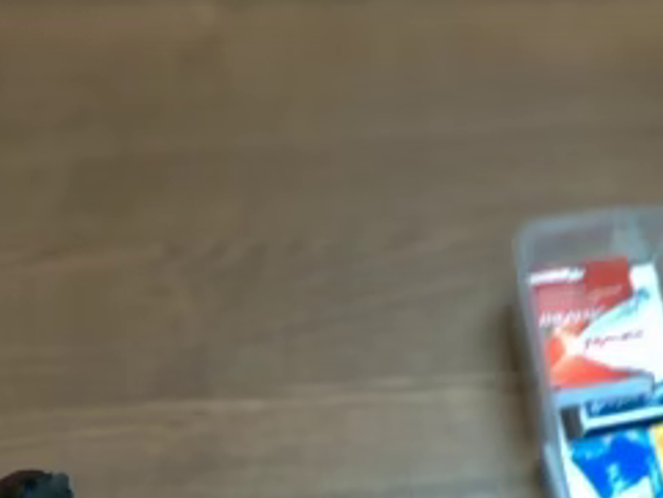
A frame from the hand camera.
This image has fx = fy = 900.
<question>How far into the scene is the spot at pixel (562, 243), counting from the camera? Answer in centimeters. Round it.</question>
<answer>57 cm</answer>
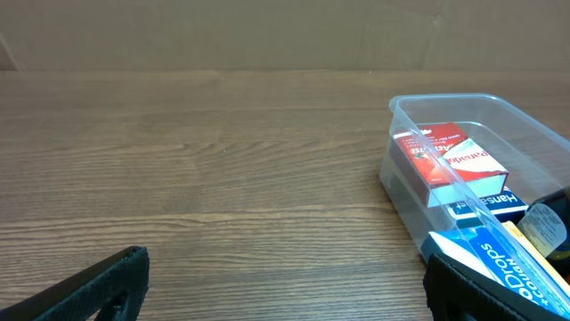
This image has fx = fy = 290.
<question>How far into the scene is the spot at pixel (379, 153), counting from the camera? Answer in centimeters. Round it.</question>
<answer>39 cm</answer>
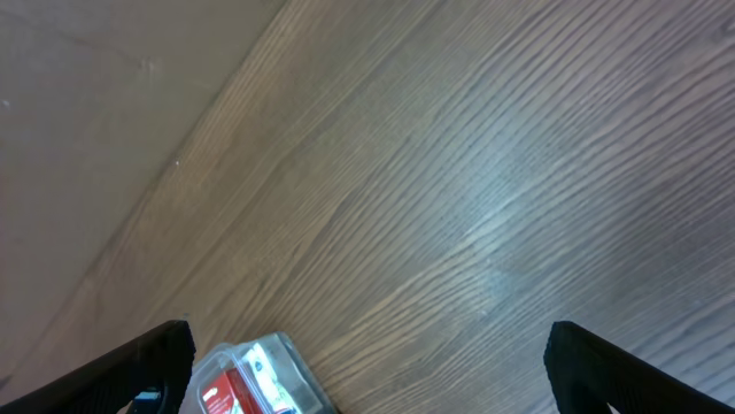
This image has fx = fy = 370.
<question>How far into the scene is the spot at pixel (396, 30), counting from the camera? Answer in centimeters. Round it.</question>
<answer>41 cm</answer>
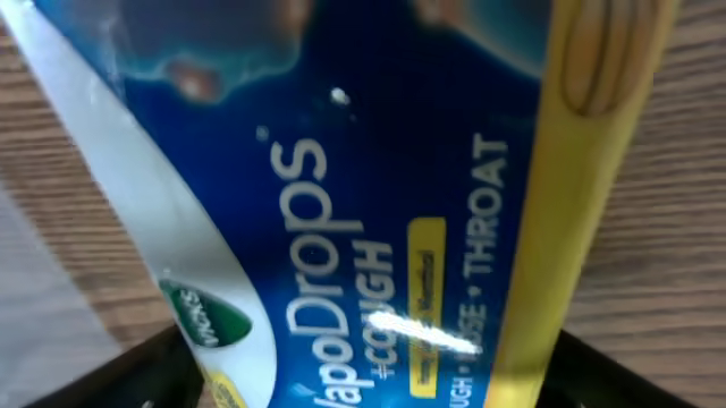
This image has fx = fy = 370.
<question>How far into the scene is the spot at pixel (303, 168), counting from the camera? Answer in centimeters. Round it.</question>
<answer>5 cm</answer>
